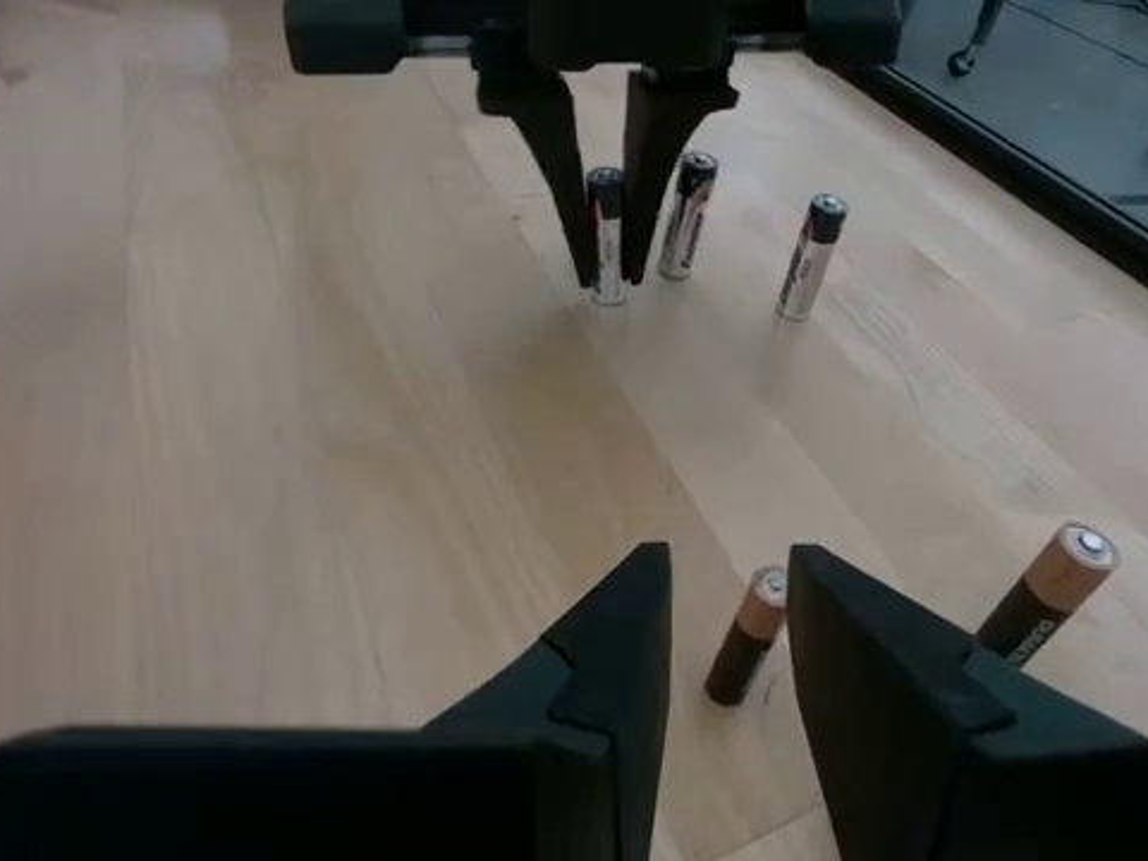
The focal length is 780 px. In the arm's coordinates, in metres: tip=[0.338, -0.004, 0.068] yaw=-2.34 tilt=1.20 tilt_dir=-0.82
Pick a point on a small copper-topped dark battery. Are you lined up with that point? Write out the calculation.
Small copper-topped dark battery: pixel (1072, 565)
Spot straight below the gripper: (668, 804)
Gap right in the image ≈ 0.084 m
Gap up in the image ≈ 0.038 m
Image right, in the arm's axes = (cos(yaw), sin(yaw)) = (cos(-2.34), sin(-2.34)) = (-0.696, -0.718)
Image up, in the arm's axes = (-sin(yaw), cos(yaw)) = (0.718, -0.696)
Move = gap right * image right + gap up * image up = 0.084 * (-0.696, -0.718) + 0.038 * (0.718, -0.696) = (-0.031, -0.087) m
Target = tip + move = (0.338, -0.004) + (-0.031, -0.087) = (0.307, -0.091) m
Length of the move = sqrt((-0.031)^2 + (-0.087)^2) = 0.092 m
Lined up (within 0.02 m)? 0.092 >= 0.02, so no
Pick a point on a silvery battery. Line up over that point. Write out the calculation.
Silvery battery: pixel (828, 206)
Spot straight below the gripper: (668, 804)
Gap right in the image ≈ 0.053 m
Gap up in the image ≈ 0.190 m
Image right, in the arm's axes = (cos(yaw), sin(yaw)) = (cos(-2.34), sin(-2.34)) = (-0.696, -0.718)
Image up, in the arm's axes = (-sin(yaw), cos(yaw)) = (0.718, -0.696)
Move = gap right * image right + gap up * image up = 0.053 * (-0.696, -0.718) + 0.190 * (0.718, -0.696) = (0.100, -0.170) m
Target = tip + move = (0.338, -0.004) + (0.100, -0.170) = (0.438, -0.174) m
Length of the move = sqrt(0.100^2 + (-0.170)^2) = 0.197 m
Lined up already (within 0.02 m)? 0.197 >= 0.02, so no
